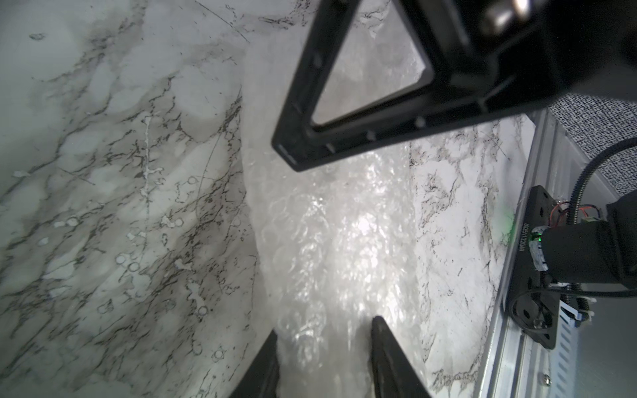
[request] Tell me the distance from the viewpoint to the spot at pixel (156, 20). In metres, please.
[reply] 0.160 m
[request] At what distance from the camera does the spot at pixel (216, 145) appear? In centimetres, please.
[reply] 15.6 cm
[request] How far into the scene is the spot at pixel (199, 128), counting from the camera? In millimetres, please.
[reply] 154 mm
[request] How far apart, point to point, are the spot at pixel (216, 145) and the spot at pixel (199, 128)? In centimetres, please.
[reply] 1.5 cm
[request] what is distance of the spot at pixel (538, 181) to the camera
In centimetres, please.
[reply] 33.4 cm
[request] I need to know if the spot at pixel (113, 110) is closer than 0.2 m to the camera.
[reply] yes
